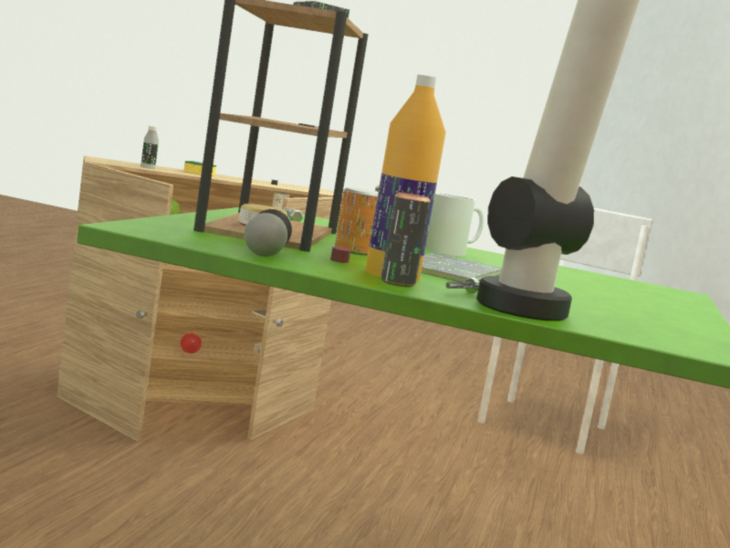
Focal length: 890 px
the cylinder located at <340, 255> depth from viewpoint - 4.7 ft
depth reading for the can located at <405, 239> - 4.3 ft
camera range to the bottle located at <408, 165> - 4.4 ft
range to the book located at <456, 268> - 5.0 ft
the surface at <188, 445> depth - 8.8 ft
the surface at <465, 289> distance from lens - 4.5 ft
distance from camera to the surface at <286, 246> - 4.9 ft
